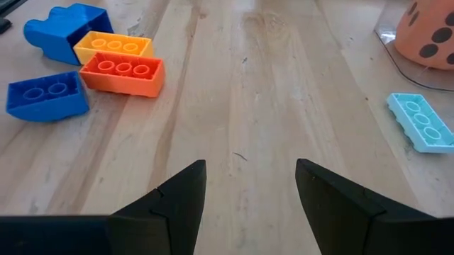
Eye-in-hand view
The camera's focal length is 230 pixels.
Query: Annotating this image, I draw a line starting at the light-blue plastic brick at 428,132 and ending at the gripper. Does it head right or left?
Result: left
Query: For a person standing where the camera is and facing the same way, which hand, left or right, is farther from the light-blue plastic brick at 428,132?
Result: left
